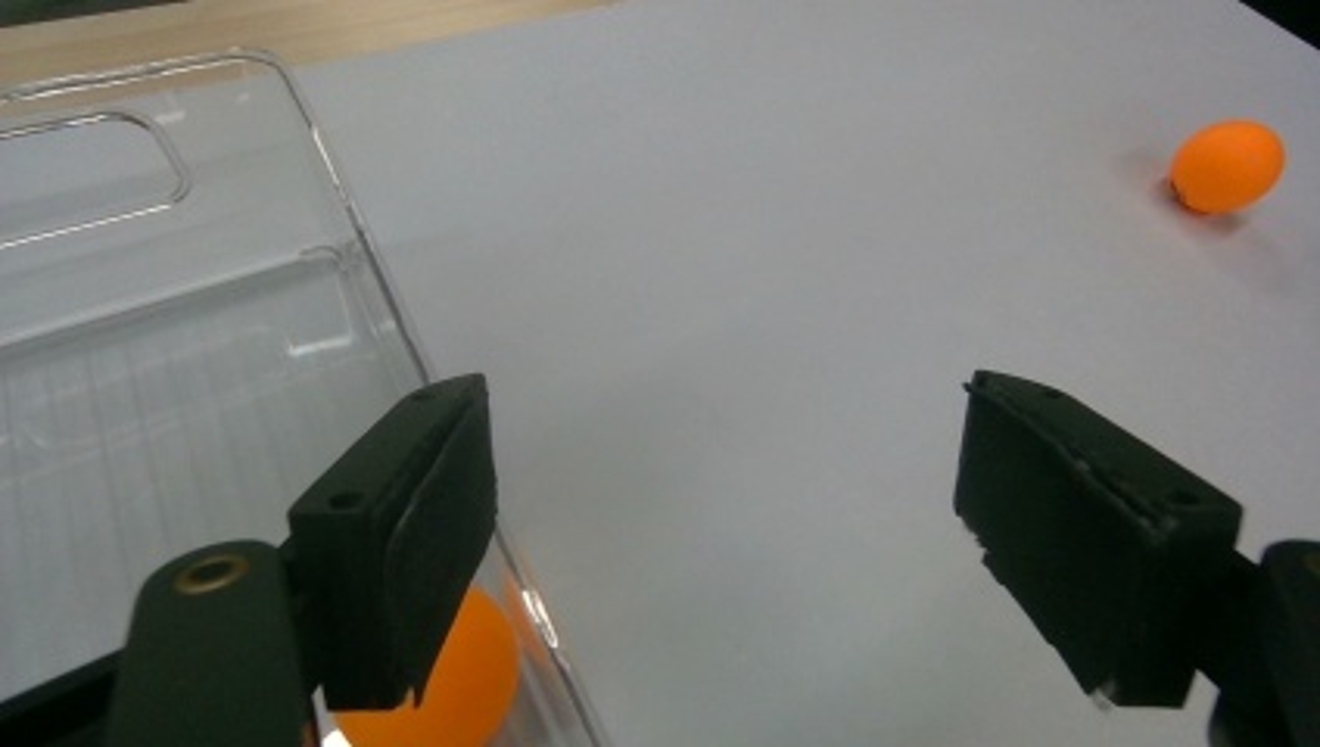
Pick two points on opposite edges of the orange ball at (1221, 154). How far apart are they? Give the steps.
Physical size ≈ 3.7 cm
Opposite edges: (1208, 127), (1246, 203)
Size in the image = √((1246 − 1208)² + (203 − 127)²) = 85 px
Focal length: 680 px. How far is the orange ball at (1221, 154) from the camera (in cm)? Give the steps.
Depth = focal length × physical size ÷ size in the image = 680 × 3.7 ÷ 85 = 29.6 cm
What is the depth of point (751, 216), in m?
0.28
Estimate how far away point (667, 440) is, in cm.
22.2
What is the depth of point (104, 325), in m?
0.22
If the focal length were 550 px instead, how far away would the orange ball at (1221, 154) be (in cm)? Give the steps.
Depth = focal length × physical size ÷ size in the image = 550 × 3.7 ÷ 85 = 23.9 cm
